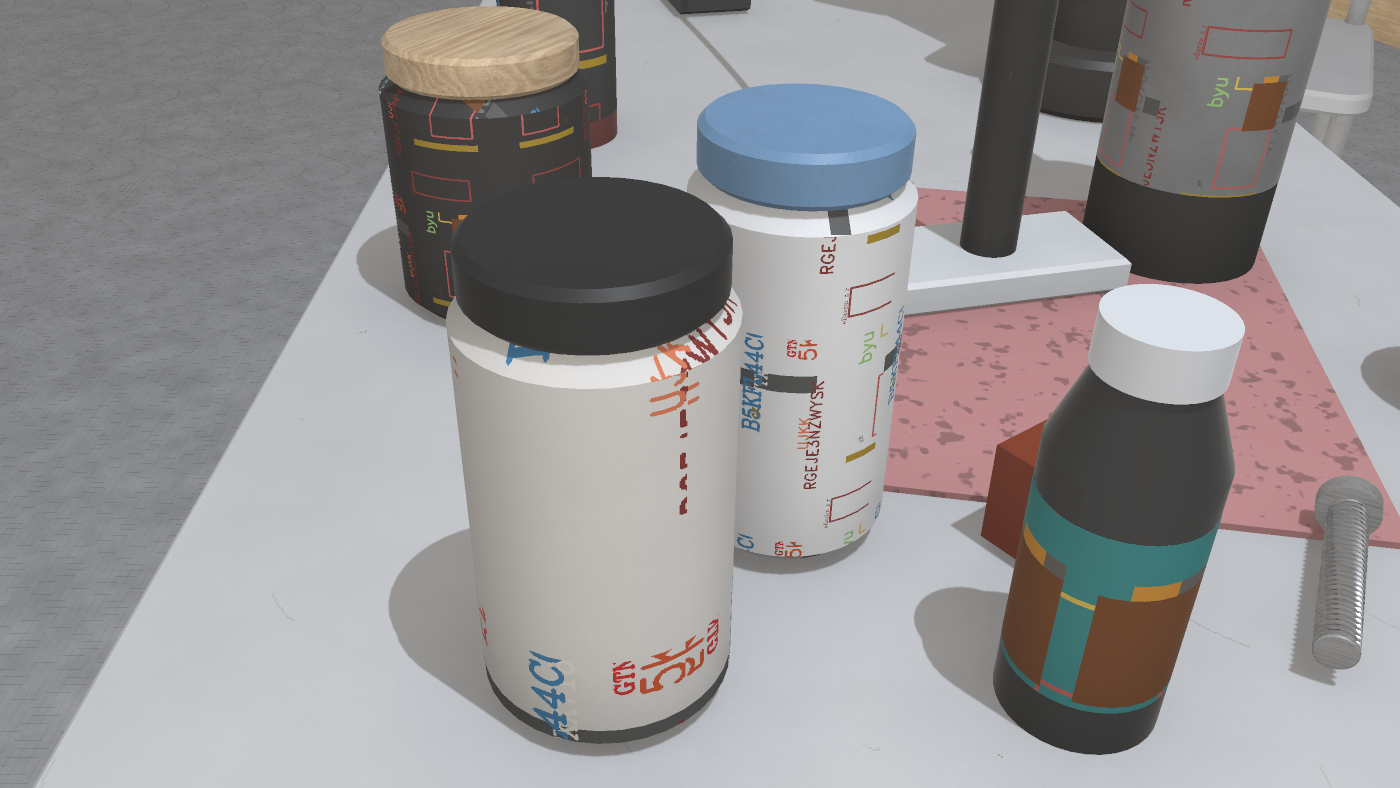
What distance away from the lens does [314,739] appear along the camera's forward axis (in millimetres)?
303

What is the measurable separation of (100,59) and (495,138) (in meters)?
3.18

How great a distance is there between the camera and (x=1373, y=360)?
0.47 m

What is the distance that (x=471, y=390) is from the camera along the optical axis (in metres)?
0.25

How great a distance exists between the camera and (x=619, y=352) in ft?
0.79

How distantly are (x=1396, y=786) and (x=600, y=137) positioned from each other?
1.573ft

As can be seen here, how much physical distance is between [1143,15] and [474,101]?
0.27 metres

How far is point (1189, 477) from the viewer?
0.26 metres

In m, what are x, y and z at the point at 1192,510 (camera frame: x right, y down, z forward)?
(0.107, 0.025, 0.261)

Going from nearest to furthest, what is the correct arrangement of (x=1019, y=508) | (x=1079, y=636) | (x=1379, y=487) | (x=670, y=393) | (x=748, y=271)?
(x=670, y=393) → (x=1079, y=636) → (x=748, y=271) → (x=1019, y=508) → (x=1379, y=487)

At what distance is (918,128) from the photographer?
2.229 feet

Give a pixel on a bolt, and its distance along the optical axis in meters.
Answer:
(1343, 567), 0.338 meters

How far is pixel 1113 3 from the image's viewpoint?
26.63 inches

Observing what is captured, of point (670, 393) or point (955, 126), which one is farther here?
point (955, 126)

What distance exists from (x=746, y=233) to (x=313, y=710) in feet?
0.55

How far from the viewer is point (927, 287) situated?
0.48 m

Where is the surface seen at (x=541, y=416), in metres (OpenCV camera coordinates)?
(-0.032, 0.005, 0.244)

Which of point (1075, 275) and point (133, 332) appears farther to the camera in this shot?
point (133, 332)
